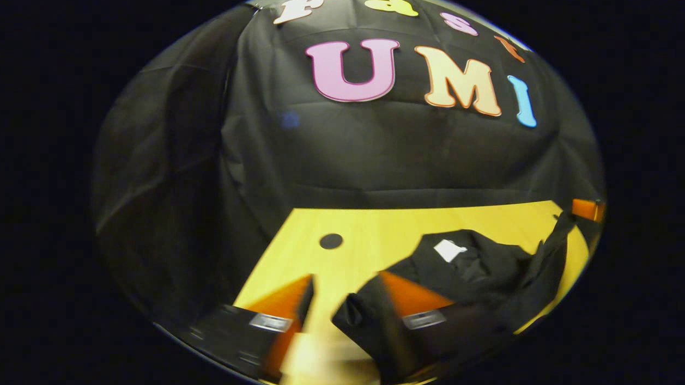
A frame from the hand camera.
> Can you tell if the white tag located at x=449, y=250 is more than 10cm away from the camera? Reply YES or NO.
YES
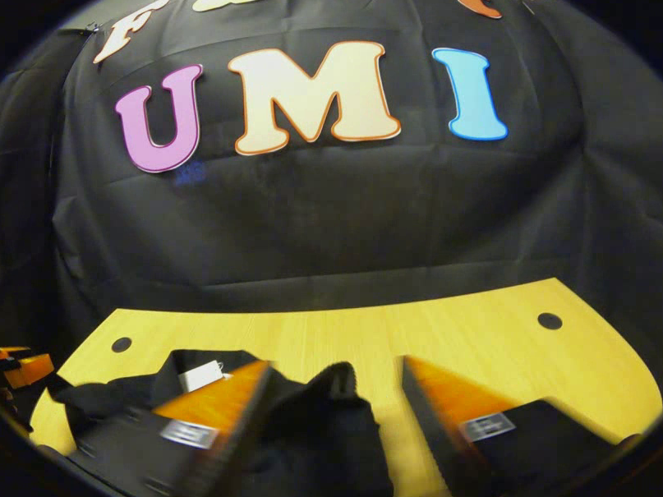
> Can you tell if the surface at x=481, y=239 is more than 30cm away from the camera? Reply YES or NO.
YES
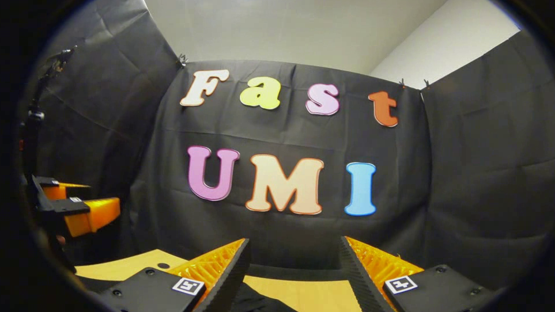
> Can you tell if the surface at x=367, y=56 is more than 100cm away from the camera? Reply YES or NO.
YES
